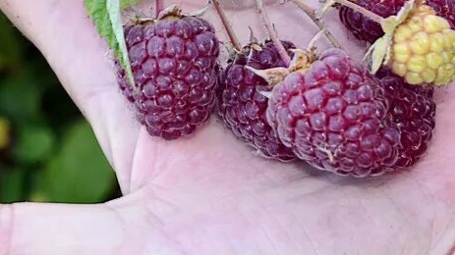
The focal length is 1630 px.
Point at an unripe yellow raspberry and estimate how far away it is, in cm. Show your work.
Pixel: (425, 48)
Edge pixels: (413, 7), (435, 85)
Span in the image = sqrt((435 - 413)^2 + (85 - 7)^2) = 81 px
True span ≈ 1.8 cm
Distance from the camera = focal length * true span / span in the image = 1630 * 1.8 / 81 = 36.2 cm
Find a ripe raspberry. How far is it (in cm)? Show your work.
Pixel: (335, 117)
Edge pixels: (285, 77), (395, 163)
Span in the image = sqrt((395 - 285)^2 + (163 - 77)^2) = 140 px
True span ≈ 3.0 cm
Distance from the camera = focal length * true span / span in the image = 1630 * 3.0 / 140 = 34.9 cm
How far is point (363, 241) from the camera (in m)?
0.369
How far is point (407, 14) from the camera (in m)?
0.369
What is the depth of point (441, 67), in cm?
36.2
